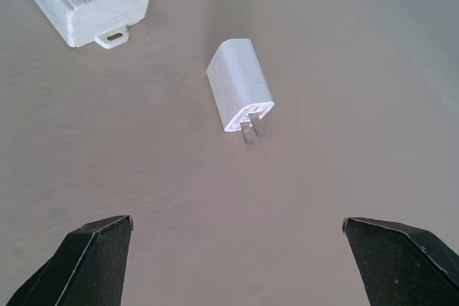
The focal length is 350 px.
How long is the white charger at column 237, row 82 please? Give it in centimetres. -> approx. 6.6 cm
